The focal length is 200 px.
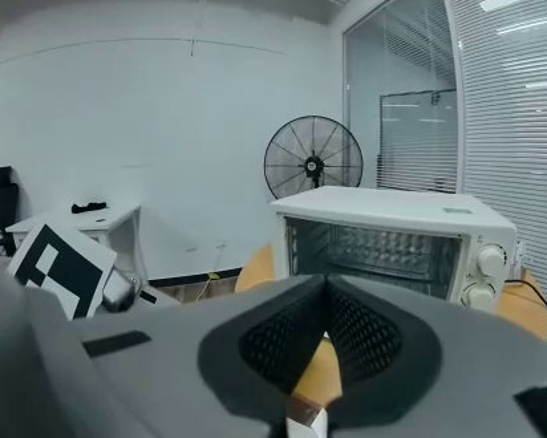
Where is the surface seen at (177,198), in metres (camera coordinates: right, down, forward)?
(-0.810, -0.149, 1.693)

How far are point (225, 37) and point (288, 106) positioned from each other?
88.0 centimetres

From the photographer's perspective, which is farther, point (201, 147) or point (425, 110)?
point (201, 147)

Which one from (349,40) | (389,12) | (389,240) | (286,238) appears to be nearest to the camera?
(286,238)

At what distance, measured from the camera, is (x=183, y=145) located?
159.1 cm

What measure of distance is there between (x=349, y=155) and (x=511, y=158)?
1.224m

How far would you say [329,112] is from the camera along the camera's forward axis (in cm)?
176.8

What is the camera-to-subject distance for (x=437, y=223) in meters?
0.223

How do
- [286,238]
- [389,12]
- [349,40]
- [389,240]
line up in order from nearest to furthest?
[286,238]
[389,240]
[389,12]
[349,40]

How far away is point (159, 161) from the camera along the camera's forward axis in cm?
158.3

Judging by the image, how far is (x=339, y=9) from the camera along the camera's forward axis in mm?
1264

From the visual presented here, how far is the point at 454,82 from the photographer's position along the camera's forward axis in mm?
593

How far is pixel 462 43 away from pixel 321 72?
1.436 m

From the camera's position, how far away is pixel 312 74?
1.641m

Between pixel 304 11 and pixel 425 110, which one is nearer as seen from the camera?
pixel 425 110

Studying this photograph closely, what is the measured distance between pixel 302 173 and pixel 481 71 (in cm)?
137.7

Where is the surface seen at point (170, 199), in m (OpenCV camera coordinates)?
(-0.864, -0.135, 1.681)

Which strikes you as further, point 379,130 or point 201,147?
point 201,147

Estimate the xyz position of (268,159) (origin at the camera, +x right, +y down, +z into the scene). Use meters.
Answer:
(-0.047, -0.446, 1.507)

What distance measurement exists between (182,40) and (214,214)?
154.2 centimetres

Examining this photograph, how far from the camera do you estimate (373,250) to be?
0.538 m

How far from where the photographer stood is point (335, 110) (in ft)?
5.510

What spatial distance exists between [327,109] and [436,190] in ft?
4.522
